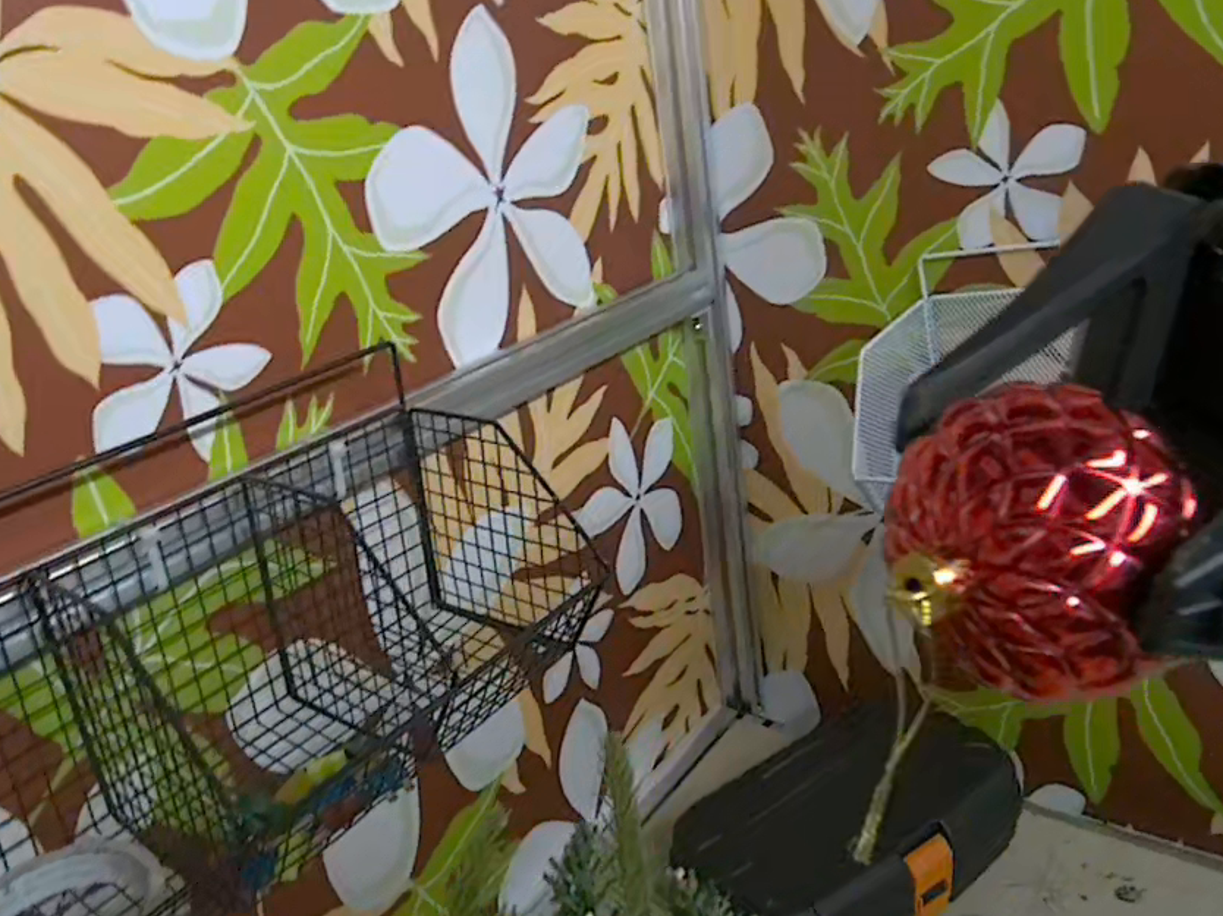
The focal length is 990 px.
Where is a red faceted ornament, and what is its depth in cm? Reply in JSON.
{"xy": [1043, 496], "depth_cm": 16.4}
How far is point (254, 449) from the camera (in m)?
0.548
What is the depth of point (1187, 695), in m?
0.730
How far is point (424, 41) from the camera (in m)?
0.617
